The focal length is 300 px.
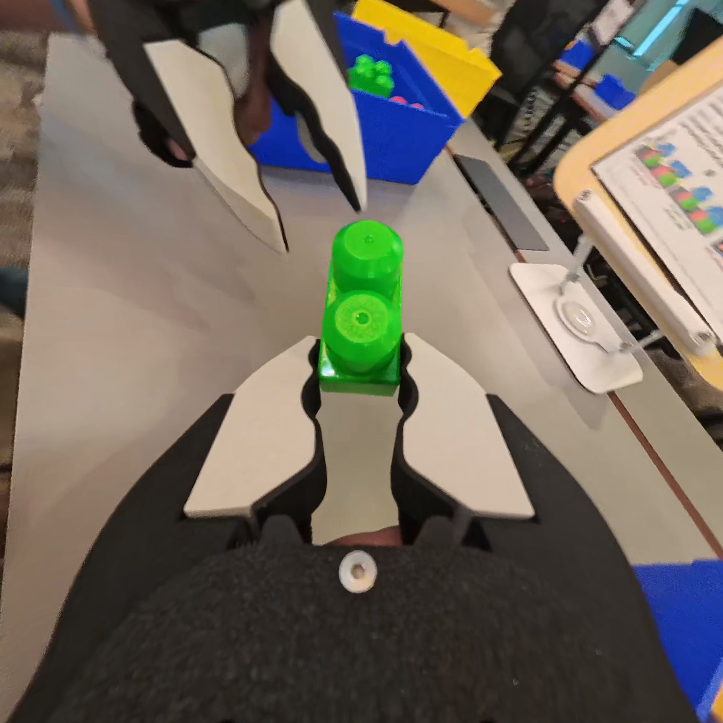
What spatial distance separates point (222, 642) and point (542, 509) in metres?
0.060

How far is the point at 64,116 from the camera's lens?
296 mm

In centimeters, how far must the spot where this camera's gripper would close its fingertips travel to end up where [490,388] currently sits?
24.4

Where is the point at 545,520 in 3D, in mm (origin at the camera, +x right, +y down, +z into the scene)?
(36, 32, 60)

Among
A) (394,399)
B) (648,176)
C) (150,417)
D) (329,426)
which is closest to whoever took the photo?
(150,417)

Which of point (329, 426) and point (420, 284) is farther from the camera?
point (420, 284)

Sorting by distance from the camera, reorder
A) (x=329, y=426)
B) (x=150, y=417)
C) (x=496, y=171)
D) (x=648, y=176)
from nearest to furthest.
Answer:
(x=150, y=417) → (x=329, y=426) → (x=648, y=176) → (x=496, y=171)

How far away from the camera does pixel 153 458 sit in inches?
7.72

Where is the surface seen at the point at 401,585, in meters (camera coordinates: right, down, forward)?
(0.006, 0.035, 0.047)

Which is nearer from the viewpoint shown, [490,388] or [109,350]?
[109,350]

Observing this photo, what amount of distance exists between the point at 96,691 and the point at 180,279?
279mm

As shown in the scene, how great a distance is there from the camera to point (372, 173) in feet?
1.445

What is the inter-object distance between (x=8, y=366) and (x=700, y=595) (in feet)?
1.830

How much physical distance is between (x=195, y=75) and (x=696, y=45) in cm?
269.5

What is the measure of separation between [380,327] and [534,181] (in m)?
3.219

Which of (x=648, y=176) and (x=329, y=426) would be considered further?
(x=648, y=176)

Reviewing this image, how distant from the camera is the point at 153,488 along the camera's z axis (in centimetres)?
6.6

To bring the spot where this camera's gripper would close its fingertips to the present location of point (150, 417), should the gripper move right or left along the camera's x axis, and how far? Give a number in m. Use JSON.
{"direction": "left", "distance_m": 0.143}

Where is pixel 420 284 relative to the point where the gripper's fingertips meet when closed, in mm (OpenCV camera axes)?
(74, -87, 235)

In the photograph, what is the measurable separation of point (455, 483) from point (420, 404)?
26 millimetres

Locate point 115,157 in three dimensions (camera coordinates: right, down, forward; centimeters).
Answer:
(-24.1, -19.9, 29.7)

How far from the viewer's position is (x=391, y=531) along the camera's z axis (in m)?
0.206

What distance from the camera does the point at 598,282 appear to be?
1579 mm

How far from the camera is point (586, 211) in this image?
34.4 cm

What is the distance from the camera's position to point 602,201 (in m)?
0.338

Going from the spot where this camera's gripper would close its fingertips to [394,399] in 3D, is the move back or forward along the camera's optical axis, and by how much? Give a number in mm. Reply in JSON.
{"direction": "forward", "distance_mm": 141}

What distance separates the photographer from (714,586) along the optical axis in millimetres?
213
